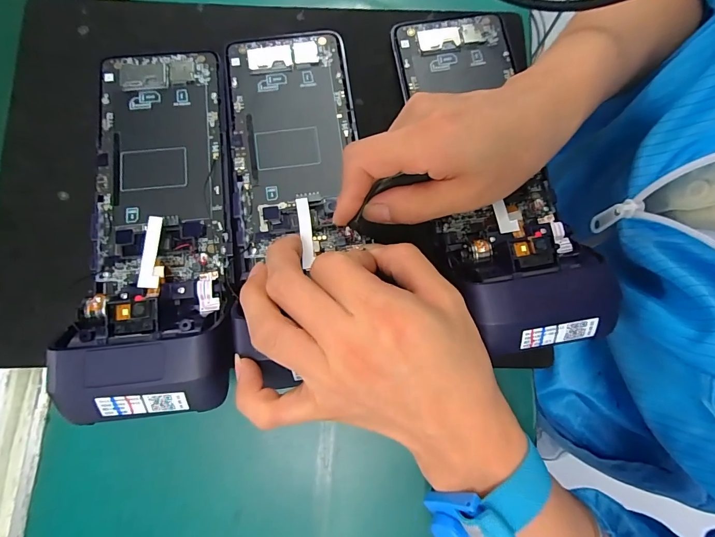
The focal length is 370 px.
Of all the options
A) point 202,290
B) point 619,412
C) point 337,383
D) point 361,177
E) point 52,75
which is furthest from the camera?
point 619,412

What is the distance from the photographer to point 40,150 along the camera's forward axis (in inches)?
9.42

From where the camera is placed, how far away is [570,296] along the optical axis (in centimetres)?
18.5

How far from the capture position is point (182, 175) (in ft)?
0.747

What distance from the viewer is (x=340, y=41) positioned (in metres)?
0.251

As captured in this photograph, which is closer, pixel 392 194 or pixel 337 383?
pixel 337 383

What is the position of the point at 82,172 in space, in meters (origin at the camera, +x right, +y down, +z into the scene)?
(-0.179, -0.062, 0.238)

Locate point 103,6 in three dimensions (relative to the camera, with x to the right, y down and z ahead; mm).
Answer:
(-177, -182, 255)

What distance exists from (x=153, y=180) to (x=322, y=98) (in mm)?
119

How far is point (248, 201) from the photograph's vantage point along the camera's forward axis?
0.742ft

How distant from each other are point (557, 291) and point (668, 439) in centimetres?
10.5

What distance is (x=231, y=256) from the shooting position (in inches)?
8.70

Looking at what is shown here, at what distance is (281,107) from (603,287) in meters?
0.216

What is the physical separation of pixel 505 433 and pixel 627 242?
12.9cm

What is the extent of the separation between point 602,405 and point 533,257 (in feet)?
0.563

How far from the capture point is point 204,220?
0.733 ft

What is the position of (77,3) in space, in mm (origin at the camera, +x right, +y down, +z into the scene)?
(-194, -183, 253)

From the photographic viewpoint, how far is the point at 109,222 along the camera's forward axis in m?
0.221

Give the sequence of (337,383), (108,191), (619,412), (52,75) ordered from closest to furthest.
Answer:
(337,383) < (108,191) < (52,75) < (619,412)

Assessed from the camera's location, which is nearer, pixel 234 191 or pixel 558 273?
pixel 558 273

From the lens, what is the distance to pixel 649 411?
208mm

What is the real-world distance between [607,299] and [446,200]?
9.8 centimetres
